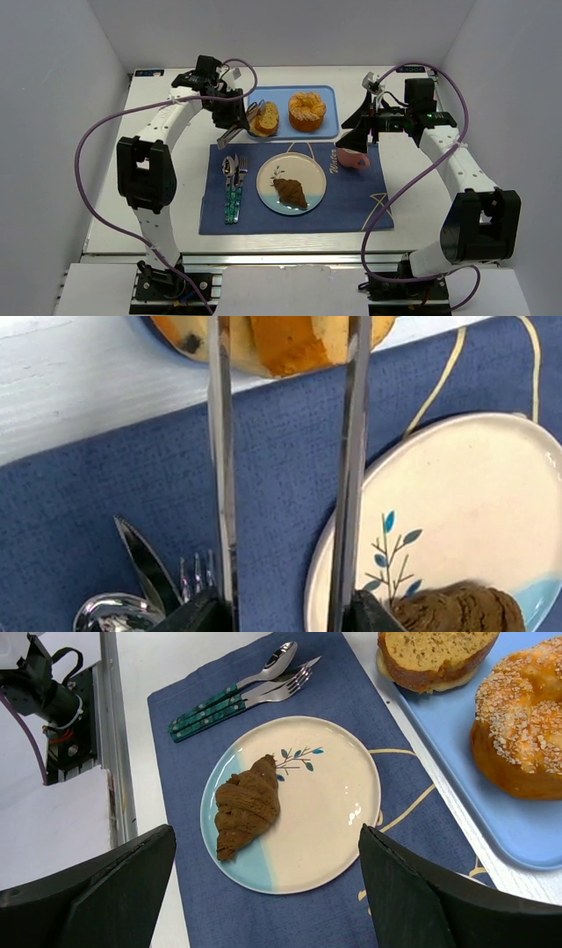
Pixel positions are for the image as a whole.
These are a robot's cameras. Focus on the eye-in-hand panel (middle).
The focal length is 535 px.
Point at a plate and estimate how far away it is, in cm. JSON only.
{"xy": [479, 495], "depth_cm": 32.2}
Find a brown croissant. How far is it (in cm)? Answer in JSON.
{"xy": [459, 628], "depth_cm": 31.6}
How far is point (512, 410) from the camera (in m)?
0.309
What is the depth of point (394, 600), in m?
0.327
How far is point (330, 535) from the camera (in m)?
0.286
